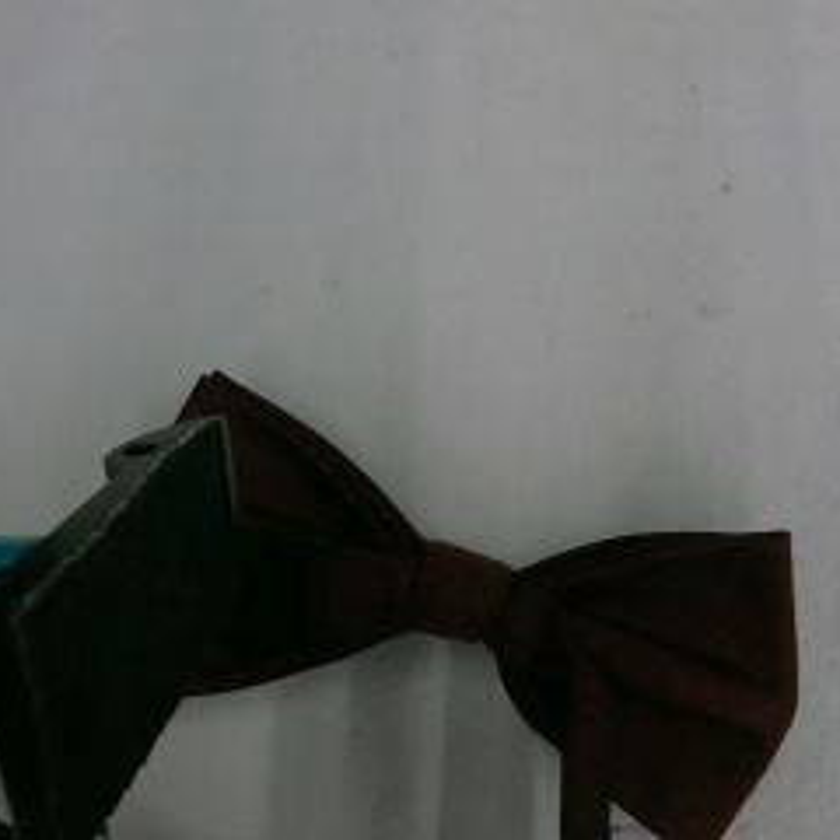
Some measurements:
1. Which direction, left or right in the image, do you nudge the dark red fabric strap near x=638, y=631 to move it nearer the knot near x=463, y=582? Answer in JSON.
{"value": "left"}
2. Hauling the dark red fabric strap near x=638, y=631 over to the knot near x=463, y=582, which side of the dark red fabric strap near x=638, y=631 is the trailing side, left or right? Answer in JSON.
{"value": "right"}
